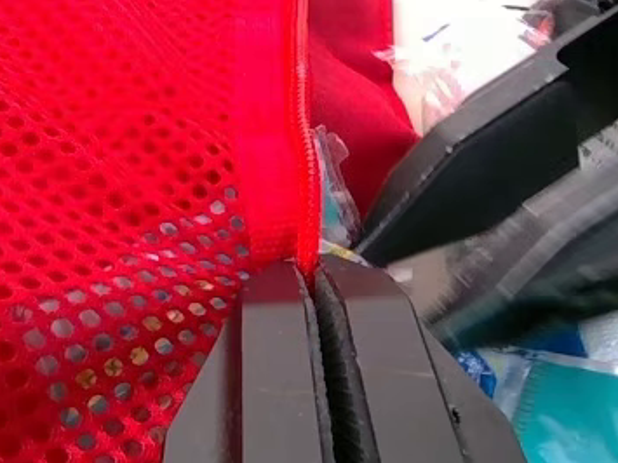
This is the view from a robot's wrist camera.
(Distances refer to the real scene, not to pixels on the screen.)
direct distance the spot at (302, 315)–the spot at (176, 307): 0.03m
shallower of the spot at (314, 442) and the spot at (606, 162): the spot at (314, 442)
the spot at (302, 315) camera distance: 0.08m
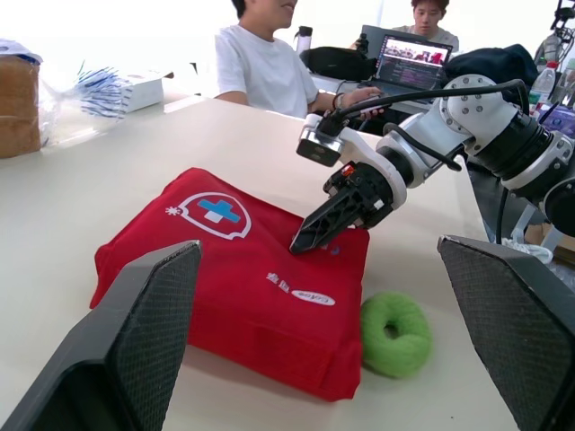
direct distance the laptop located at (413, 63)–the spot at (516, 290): 1.60m
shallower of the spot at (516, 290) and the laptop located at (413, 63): the spot at (516, 290)
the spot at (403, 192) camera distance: 0.30m
